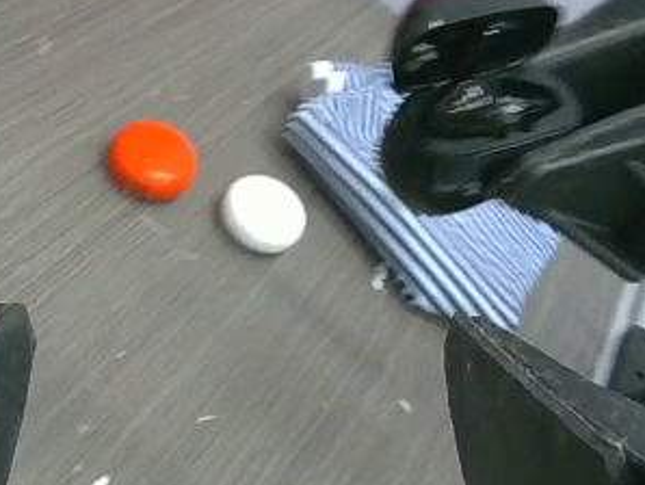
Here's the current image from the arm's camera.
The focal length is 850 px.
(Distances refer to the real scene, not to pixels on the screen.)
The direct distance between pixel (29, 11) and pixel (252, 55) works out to 16 centimetres.
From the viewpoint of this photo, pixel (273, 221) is 48 centimetres away.
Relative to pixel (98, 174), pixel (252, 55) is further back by 14 centimetres.
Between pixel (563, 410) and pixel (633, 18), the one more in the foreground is pixel (563, 410).
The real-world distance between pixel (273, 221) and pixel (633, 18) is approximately 28 centimetres.
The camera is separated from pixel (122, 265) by 43 centimetres.
